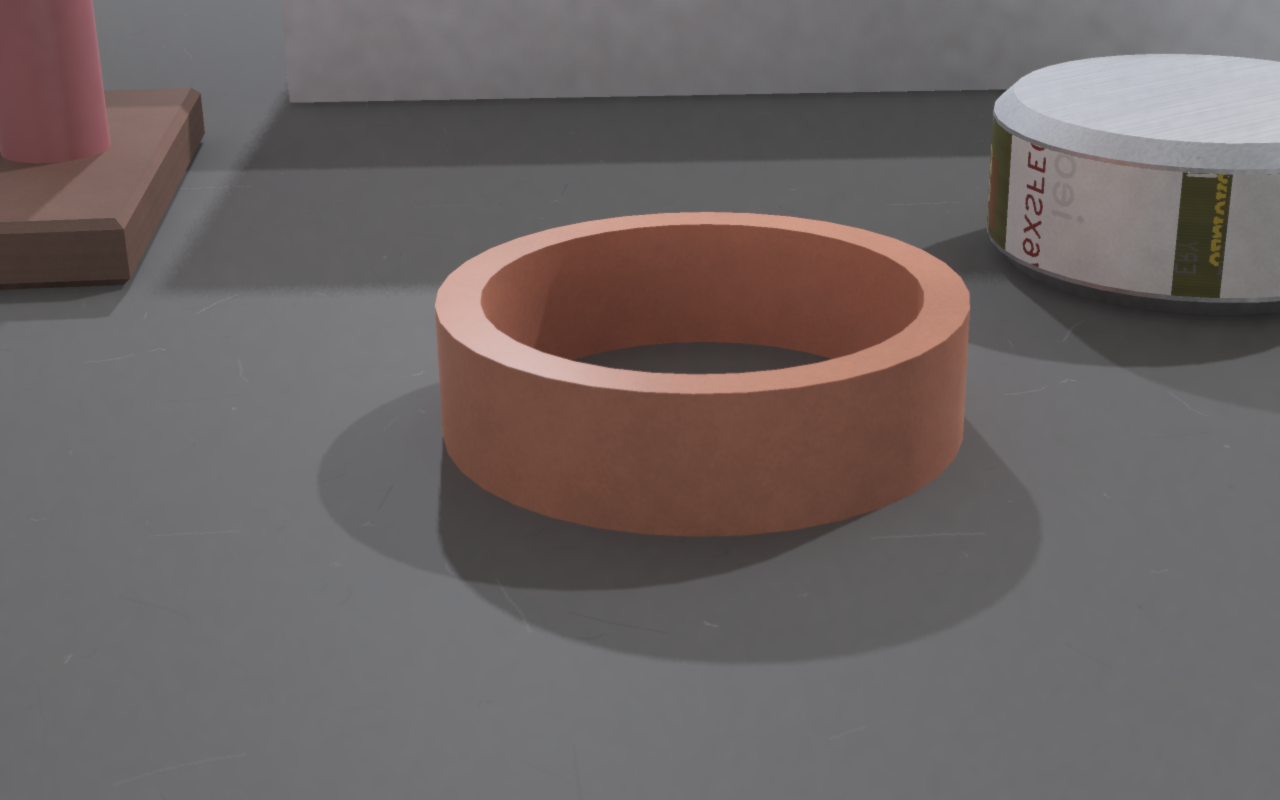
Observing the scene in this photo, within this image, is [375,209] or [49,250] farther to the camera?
[375,209]

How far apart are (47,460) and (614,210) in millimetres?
168

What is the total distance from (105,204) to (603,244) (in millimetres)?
121

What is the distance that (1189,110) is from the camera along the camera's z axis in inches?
15.37

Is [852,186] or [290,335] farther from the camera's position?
[852,186]

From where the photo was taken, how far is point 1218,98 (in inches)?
15.72

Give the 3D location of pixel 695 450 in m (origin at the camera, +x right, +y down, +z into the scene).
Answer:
(0.008, 0.008, 0.291)

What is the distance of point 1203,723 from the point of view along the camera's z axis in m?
0.25

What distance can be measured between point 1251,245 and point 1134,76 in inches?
2.50

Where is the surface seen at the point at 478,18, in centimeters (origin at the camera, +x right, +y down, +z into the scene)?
(-4.6, -10.8, 54.4)

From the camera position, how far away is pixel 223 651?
0.27 metres

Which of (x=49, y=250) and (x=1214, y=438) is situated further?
(x=49, y=250)

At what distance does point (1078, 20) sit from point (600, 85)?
13.8cm

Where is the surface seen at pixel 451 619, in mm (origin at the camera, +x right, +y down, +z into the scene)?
(-27, 31, 274)

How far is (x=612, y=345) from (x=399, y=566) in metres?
0.09

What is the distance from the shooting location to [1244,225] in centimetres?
36.9

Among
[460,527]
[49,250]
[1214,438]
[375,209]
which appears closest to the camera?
[460,527]

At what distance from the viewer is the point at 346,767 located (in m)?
0.24

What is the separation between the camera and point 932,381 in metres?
0.31

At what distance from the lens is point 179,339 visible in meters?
0.38

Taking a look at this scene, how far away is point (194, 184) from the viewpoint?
18.91 inches

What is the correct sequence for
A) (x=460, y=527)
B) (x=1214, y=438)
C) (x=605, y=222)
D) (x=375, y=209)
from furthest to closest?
(x=375, y=209) > (x=605, y=222) > (x=1214, y=438) > (x=460, y=527)

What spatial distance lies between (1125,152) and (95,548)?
0.678 ft
